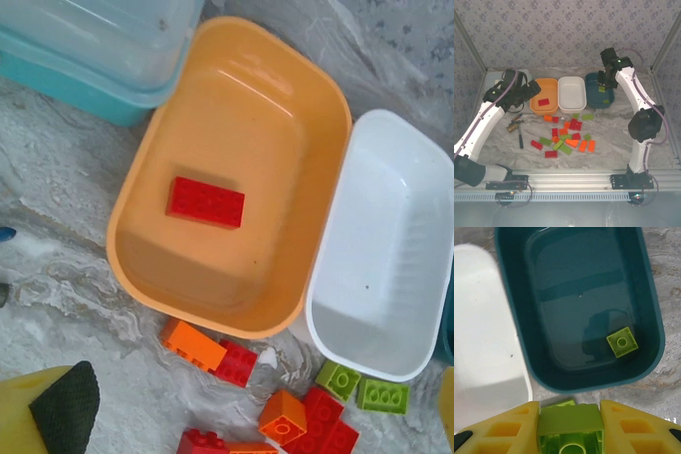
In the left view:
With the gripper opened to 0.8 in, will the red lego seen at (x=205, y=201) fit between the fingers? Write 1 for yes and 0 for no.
0
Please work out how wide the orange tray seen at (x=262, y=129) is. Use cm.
16.4 cm
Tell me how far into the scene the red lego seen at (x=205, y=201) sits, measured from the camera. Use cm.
33.4 cm
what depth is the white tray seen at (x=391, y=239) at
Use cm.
45.3 cm
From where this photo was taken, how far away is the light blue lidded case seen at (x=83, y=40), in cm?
22.0 cm
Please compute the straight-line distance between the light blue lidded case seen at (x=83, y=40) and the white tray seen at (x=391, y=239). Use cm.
36.4 cm
